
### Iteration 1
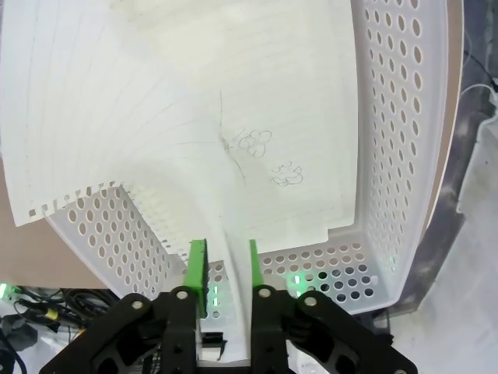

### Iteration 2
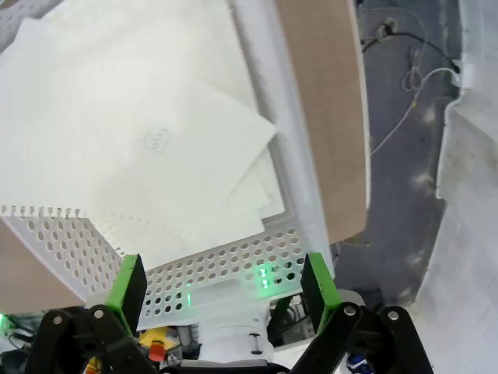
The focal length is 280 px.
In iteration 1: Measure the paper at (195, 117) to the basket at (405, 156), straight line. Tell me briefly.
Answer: approx 12.6 cm
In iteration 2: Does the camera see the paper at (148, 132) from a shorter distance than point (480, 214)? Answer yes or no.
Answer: Yes
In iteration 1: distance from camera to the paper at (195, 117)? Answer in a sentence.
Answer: Its depth is about 17.2 cm.
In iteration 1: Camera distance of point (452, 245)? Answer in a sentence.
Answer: I'd estimate 156.0 cm.
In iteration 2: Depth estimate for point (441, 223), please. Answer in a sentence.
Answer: Point (441, 223) sits about 162.8 cm away.
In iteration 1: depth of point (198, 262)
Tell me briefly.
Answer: 12.7 cm.
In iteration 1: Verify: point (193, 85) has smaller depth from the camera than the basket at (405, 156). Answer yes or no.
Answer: No
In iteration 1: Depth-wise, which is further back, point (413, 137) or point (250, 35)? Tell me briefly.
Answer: Point (250, 35), by depth.
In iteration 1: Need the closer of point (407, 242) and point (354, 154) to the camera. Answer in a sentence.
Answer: Point (407, 242) is closer.
